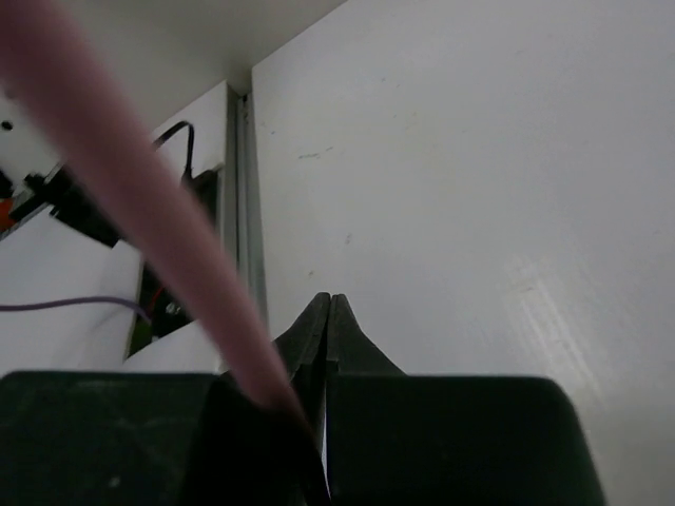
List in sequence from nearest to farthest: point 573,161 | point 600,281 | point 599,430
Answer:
point 599,430 < point 600,281 < point 573,161

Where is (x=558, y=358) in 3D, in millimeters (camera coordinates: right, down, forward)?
(111, 57, 216)

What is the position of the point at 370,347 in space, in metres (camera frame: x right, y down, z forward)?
(0.005, 0.022, 0.094)

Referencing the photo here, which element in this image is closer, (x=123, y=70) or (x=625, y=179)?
(x=625, y=179)

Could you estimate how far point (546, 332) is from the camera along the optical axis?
0.226m

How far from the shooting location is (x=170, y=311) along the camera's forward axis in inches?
15.49

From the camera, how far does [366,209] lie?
1.122 feet

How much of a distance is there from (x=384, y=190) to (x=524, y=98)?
0.420ft

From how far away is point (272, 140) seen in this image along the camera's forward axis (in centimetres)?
47.1

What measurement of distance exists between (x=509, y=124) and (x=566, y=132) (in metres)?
0.042

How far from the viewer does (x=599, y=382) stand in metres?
0.202

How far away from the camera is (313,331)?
104 millimetres

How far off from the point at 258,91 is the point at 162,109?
178 mm

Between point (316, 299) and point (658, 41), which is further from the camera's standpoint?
point (658, 41)

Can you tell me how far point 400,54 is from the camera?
1.412 ft

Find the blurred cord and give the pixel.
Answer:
(137,200)

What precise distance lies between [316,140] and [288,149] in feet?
0.122

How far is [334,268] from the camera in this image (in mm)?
327
